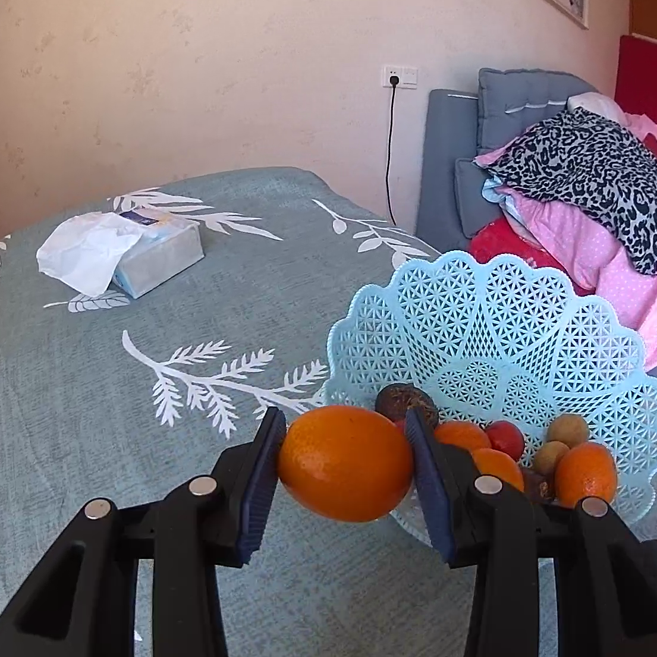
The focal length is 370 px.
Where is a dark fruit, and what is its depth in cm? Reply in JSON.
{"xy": [396, 398], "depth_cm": 20.1}
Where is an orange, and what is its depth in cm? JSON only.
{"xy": [343, 462], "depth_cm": 9.4}
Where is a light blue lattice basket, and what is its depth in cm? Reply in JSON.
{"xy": [499, 339], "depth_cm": 26.0}
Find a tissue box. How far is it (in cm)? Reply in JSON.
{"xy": [169, 247], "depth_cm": 31.4}
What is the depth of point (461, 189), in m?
1.36
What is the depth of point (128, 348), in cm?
25.5
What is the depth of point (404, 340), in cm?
25.0
